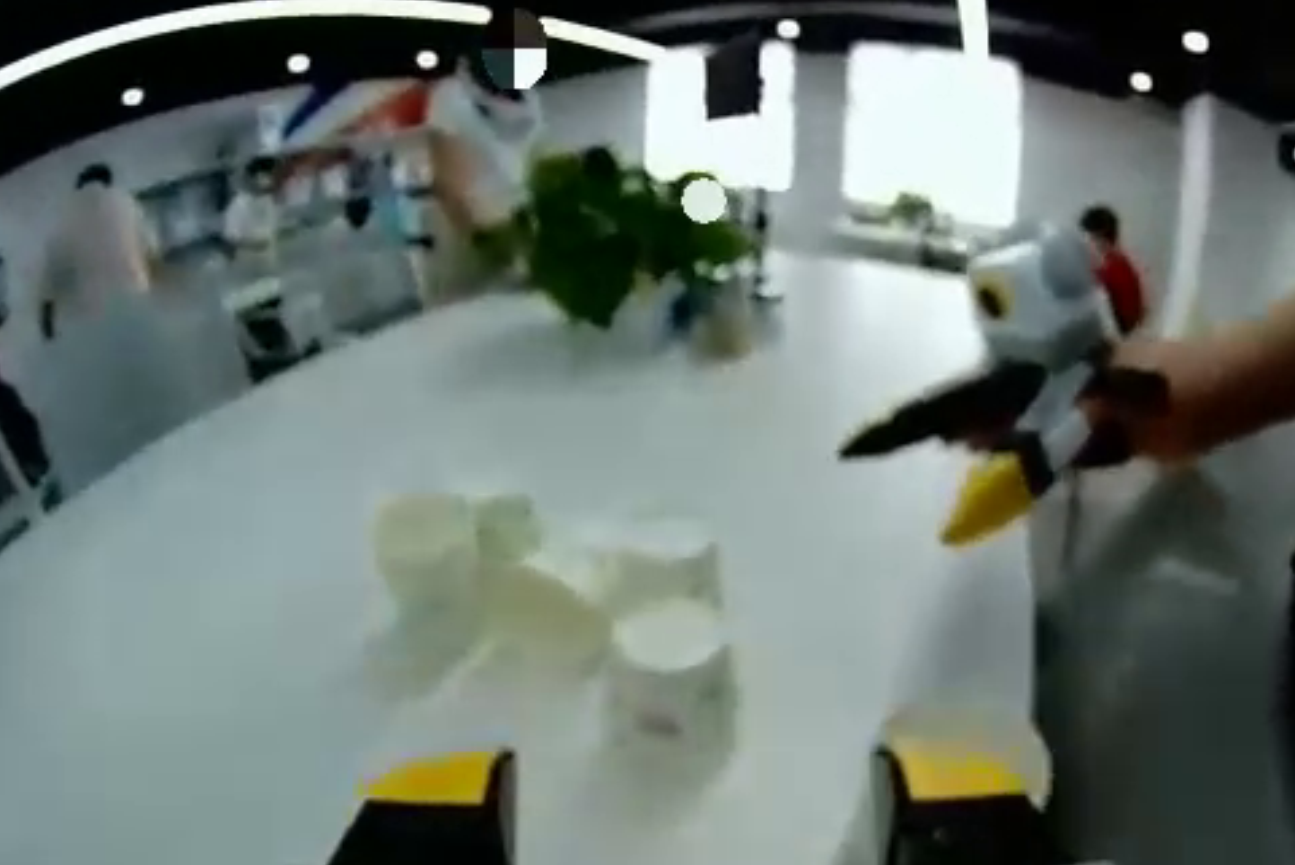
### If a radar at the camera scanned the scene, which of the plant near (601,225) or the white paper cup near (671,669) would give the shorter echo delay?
The white paper cup

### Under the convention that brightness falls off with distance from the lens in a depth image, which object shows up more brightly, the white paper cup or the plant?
The white paper cup

